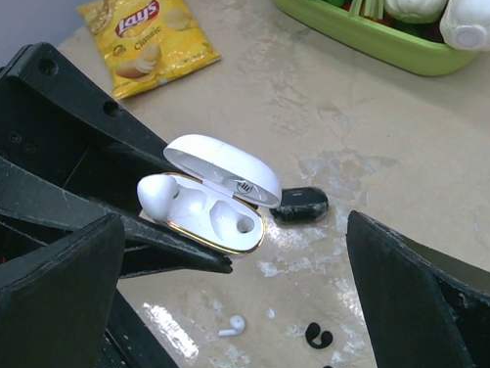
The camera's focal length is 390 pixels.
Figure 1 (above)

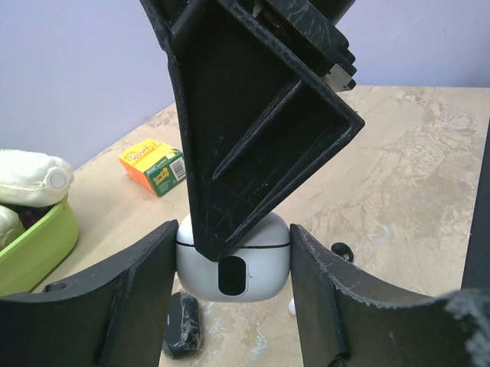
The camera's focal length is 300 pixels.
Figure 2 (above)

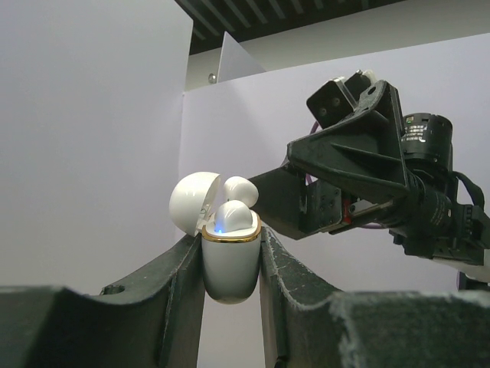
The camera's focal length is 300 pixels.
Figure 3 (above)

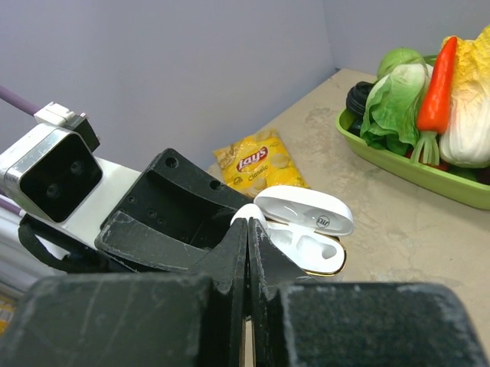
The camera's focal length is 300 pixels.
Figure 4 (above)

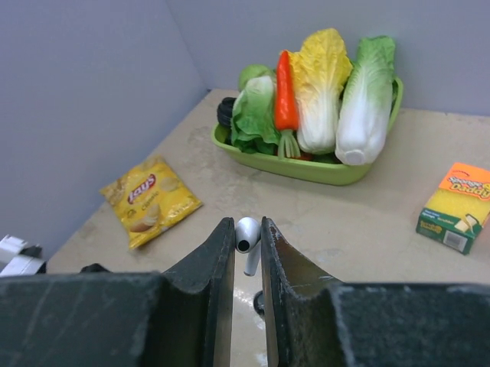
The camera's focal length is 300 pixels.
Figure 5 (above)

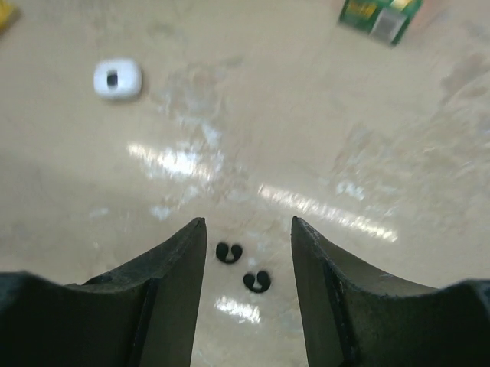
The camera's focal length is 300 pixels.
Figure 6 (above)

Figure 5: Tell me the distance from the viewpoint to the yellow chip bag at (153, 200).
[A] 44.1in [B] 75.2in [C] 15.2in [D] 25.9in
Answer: D
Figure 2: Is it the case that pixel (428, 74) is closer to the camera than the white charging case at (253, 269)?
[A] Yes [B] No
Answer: B
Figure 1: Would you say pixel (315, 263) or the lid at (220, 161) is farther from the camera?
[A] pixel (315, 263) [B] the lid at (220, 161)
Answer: A
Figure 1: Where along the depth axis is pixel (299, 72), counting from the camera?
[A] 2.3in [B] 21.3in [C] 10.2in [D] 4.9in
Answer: B
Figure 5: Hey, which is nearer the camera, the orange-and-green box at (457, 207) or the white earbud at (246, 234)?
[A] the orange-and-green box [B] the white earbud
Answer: B
